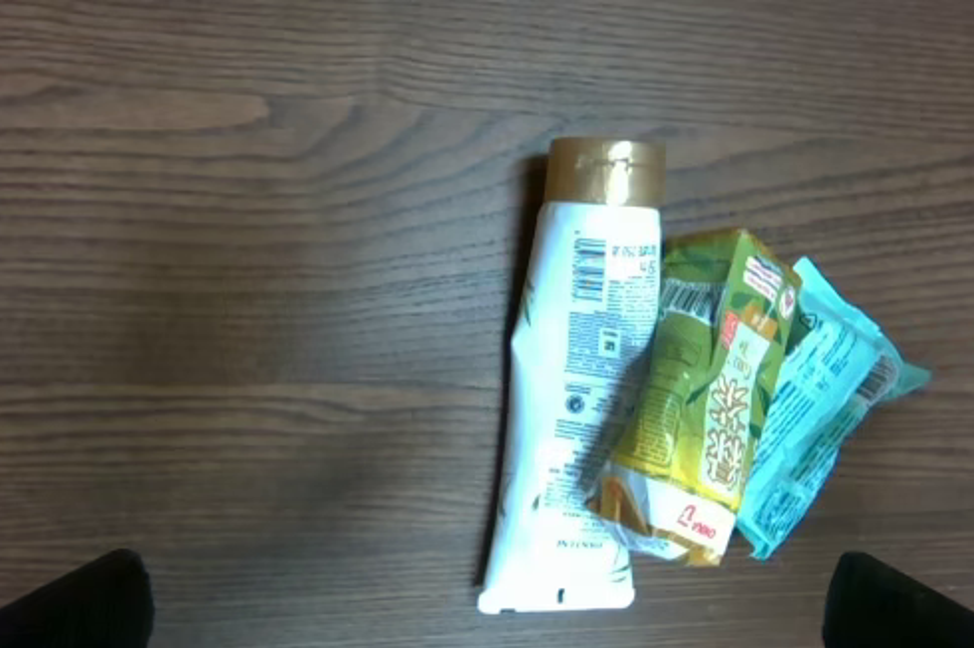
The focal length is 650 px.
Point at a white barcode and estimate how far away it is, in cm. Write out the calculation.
Location: (591, 247)
Edges: (589, 239), (589, 299)
Size in the image = 299 - 239 = 60 px
True size ≈ 2.4 cm
Distance = focal length · true size / size in the image = 650 · 2.4 / 60 = 26.0 cm
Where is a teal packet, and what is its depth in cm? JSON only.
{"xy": [847, 374], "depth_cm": 29.4}
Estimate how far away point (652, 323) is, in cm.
26.4
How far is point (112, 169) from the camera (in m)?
0.266
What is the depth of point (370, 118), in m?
0.281
